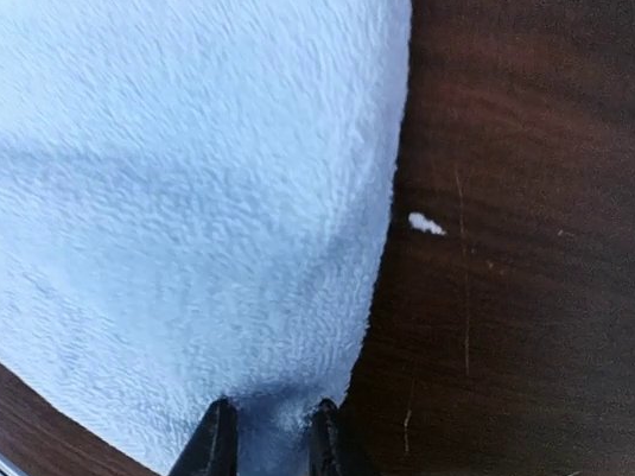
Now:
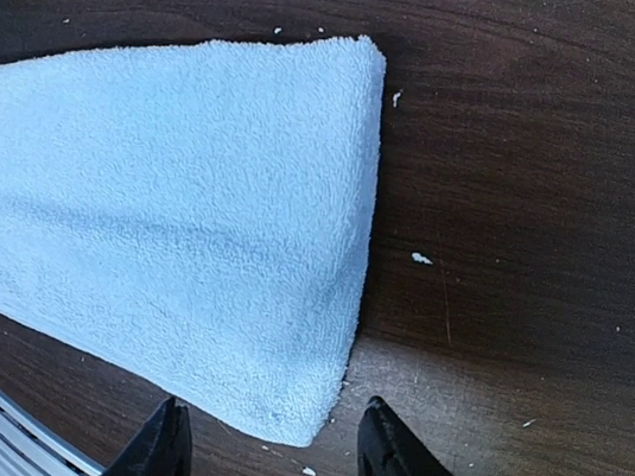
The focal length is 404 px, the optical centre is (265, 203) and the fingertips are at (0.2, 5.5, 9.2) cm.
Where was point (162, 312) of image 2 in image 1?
[41, 290]
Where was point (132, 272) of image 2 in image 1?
out of view
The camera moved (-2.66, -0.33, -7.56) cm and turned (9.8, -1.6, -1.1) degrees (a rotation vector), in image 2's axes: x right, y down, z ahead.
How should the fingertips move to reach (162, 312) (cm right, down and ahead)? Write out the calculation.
In image 1: (41, 290)
Lens distortion: too large to triangulate
Depth ~ 18.7 cm
Right of the camera ~ -5.1 cm
Down from the camera ~ 5.3 cm
Offset = (right, down, depth) - fingertips = (-5.1, 5.3, 18.7) - (0.2, 5.5, 9.2) = (-5.3, -0.2, 9.5) cm
Would closing now pinch that exact spot? no
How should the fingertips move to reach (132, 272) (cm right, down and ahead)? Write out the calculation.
In image 1: out of view, so can't triangulate
Depth ~ 19.2 cm
Right of the camera ~ -6.7 cm
Down from the camera ~ 3.5 cm
Offset = (right, down, depth) - fingertips = (-6.7, 3.5, 19.2) - (0.2, 5.5, 9.2) = (-6.9, -2.0, 10.0) cm
Would closing now pinch that exact spot? no
